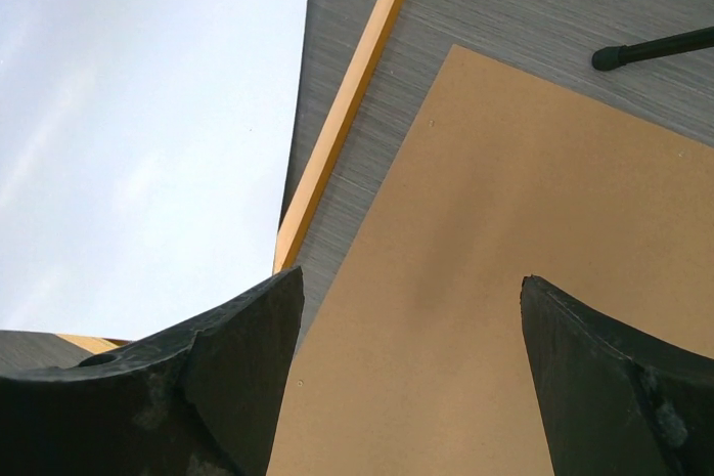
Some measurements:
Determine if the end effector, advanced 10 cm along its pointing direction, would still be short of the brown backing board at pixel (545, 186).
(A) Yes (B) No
(A) Yes
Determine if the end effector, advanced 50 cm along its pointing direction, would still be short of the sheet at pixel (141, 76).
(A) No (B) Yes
(A) No
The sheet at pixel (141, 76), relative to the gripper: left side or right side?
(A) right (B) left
(B) left
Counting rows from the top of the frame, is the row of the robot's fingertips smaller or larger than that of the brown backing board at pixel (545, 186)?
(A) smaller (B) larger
(B) larger
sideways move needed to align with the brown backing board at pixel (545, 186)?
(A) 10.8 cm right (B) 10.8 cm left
(A) 10.8 cm right
